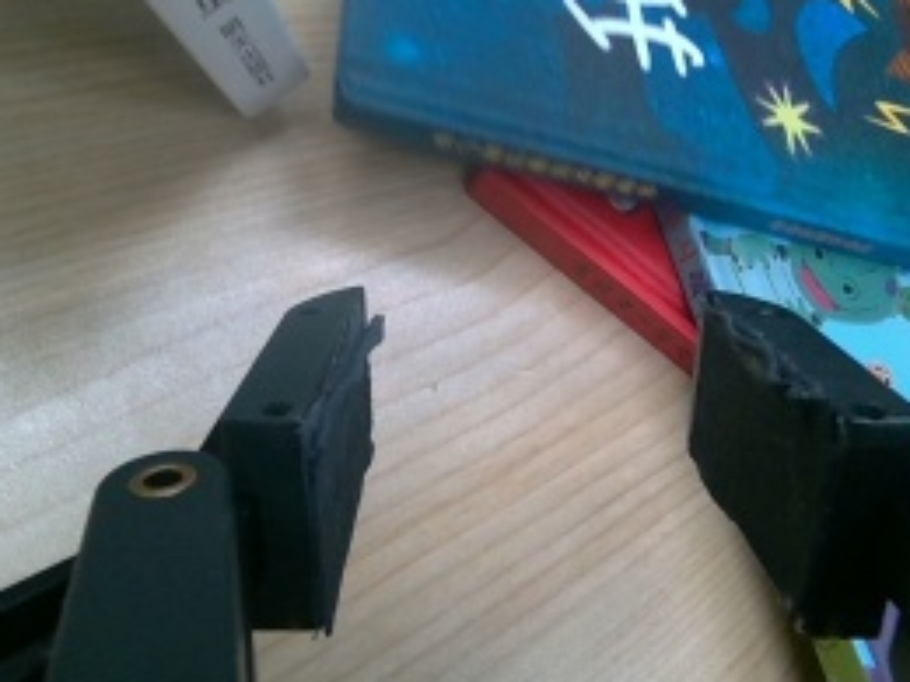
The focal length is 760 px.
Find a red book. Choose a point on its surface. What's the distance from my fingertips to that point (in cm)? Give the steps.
Where the fingertips would meet: pixel (523, 389), depth: about 11.4 cm
Red book: pixel (600, 243), depth: about 16.4 cm
Ahead = object depth - fingertip depth = 16.4 - 11.4 = 5.0 cm
Right of the fingertips: about 2.1 cm
Down from the fingertips: about -2.8 cm
Total distance = sqrt(ahead^2 + right^2 + down^2) = sqrt(5.0^2 + 2.1^2 + (-2.8)^2) = 6.1 cm
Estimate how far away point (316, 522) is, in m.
0.076
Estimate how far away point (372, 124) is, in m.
0.142
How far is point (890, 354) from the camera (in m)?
0.170
